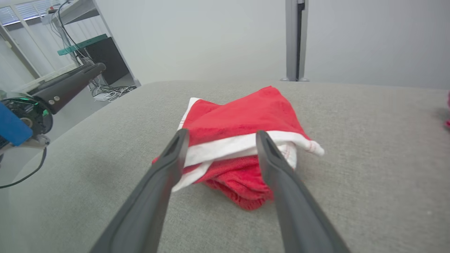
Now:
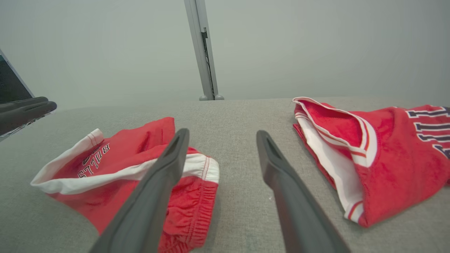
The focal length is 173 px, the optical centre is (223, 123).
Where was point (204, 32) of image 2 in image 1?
[302, 3]
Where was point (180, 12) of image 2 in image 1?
out of view
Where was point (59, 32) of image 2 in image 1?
[155, 9]
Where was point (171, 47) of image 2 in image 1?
[259, 21]
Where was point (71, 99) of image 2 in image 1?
[158, 73]
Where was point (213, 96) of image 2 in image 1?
[296, 78]
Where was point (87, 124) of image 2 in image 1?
[182, 94]
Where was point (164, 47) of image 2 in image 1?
[251, 22]
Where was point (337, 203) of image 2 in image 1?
out of view
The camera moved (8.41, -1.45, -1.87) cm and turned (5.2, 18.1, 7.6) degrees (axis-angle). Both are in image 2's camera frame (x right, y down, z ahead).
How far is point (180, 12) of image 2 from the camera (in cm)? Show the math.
Match in image 1: out of view, so can't triangulate
Estimated depth ≈ 58.1 cm
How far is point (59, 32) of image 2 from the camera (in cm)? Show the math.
Match in image 1: (155, 9)
Lens distortion: too large to triangulate
Estimated depth ≈ 68.9 cm
